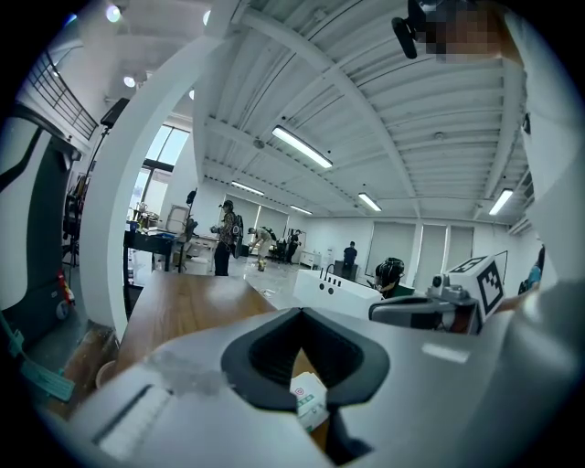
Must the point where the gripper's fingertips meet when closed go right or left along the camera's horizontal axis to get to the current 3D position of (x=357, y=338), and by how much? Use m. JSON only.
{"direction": "right", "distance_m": 0.026}

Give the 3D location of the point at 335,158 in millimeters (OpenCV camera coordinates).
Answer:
(785, -1602, 2510)

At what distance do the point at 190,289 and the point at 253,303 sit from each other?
333 millimetres

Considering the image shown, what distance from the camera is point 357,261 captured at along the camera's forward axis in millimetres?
4452

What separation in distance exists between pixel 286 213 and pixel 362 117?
398.7 cm

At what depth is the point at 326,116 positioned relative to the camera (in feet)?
5.220

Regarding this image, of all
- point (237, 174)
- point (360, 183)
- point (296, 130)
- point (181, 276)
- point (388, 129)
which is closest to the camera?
point (181, 276)

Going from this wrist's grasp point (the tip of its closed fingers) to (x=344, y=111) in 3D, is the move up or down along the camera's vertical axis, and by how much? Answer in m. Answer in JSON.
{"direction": "up", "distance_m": 1.775}

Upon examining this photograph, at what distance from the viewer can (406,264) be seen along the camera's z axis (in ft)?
12.072

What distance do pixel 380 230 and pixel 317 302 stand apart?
357.9cm

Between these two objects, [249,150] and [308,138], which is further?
[249,150]

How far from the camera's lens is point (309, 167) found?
305.9 cm

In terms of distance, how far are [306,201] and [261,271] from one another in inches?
112.35

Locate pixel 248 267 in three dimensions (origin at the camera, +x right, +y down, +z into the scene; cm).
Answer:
(-145.6, 88.1, 396.6)

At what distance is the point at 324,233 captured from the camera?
5166 millimetres

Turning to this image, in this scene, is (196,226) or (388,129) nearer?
(388,129)

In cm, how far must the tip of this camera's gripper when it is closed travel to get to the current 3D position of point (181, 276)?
90.3

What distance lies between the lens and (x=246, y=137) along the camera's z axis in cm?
216.8

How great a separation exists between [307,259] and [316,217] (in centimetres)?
169.9

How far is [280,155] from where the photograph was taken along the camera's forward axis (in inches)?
101.73

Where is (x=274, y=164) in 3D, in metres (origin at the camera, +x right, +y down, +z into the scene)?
(-0.553, -1.847, 3.188)

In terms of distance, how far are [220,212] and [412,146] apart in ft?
19.279

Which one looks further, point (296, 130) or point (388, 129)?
point (296, 130)

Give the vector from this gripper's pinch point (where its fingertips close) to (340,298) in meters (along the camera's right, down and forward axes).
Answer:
(0.654, 0.867, 1.848)

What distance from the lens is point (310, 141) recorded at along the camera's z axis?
218.0cm

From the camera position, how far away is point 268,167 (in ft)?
11.187

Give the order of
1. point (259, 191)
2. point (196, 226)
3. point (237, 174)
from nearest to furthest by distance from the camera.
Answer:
point (196, 226), point (237, 174), point (259, 191)
